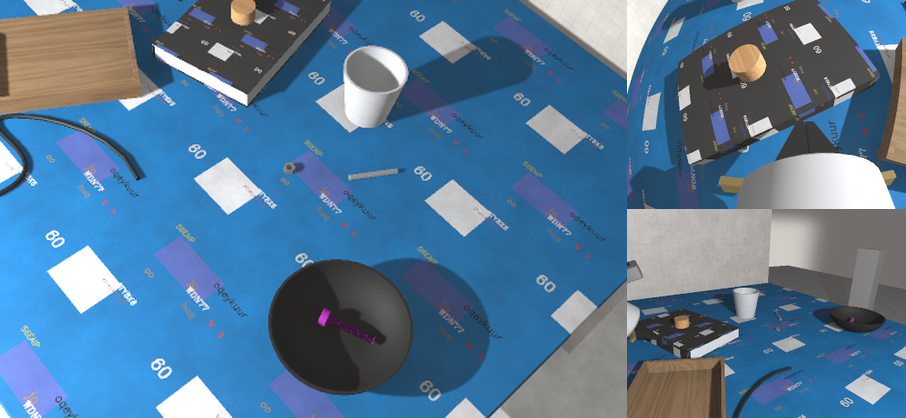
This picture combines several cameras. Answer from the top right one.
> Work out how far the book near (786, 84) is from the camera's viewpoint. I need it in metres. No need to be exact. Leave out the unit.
0.15
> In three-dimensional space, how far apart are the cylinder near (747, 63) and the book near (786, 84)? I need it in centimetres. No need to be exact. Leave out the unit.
4
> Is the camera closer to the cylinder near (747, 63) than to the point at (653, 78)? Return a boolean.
true
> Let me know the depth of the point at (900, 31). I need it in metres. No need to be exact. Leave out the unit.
0.16
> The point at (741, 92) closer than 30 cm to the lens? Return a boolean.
true
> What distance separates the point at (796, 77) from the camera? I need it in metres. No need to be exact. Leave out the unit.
0.15
